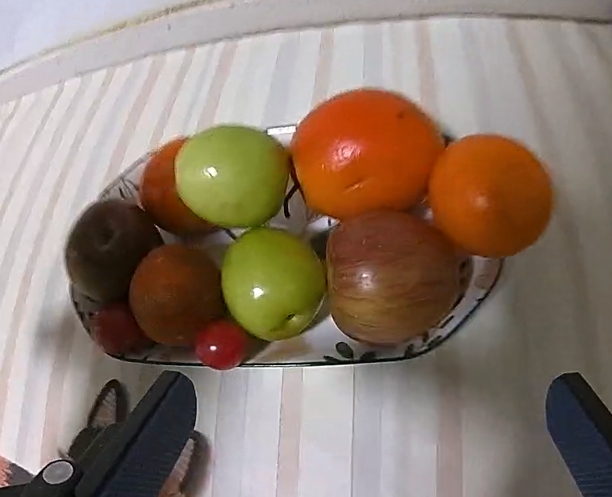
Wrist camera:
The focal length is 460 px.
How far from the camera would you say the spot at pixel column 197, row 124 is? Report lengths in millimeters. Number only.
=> 364
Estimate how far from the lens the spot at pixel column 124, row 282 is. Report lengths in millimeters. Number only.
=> 248
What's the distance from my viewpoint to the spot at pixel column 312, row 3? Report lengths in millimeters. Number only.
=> 373
